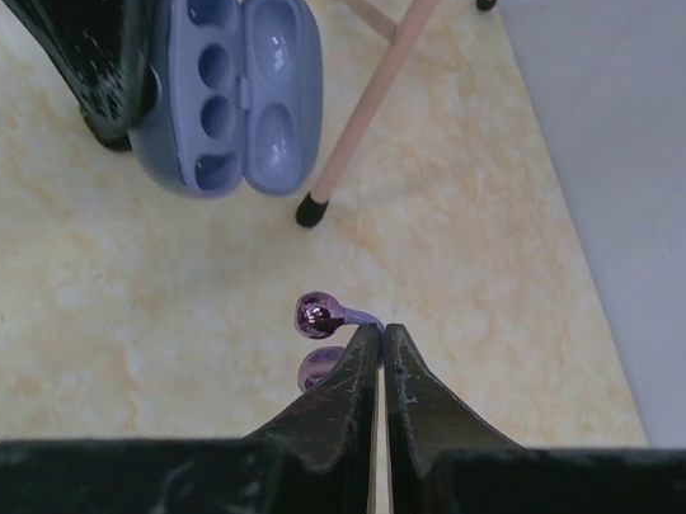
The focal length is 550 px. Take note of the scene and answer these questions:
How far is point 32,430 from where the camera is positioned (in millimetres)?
329

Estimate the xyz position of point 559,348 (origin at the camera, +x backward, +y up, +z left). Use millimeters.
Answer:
(-526, -91, -215)

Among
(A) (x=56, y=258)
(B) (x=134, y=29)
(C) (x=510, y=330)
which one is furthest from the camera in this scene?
(C) (x=510, y=330)

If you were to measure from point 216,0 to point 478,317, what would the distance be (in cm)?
38.3

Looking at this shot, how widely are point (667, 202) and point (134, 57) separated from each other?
1.560 ft

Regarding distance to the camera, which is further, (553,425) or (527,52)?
(527,52)

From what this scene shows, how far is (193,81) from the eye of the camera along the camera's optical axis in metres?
0.16

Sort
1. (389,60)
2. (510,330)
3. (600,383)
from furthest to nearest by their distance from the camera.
(600,383)
(510,330)
(389,60)

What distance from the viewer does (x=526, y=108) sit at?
1.830 feet

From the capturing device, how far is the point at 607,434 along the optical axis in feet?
1.76

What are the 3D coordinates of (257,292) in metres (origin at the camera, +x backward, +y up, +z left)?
(-0.400, -0.026, 0.060)

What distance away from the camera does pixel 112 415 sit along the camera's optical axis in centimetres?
34.8

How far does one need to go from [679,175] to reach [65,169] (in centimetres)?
47.9

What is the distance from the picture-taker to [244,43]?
0.17 meters

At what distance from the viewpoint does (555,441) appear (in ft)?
1.66

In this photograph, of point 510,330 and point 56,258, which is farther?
point 510,330

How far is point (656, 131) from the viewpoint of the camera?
0.46 m

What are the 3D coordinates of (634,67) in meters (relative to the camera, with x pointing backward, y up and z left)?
(-0.463, 0.168, -0.259)

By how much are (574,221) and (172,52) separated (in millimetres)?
504

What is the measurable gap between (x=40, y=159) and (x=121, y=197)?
0.05 m

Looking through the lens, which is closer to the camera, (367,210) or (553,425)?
(367,210)

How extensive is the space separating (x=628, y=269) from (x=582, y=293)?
0.169 ft

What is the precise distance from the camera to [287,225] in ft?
1.37
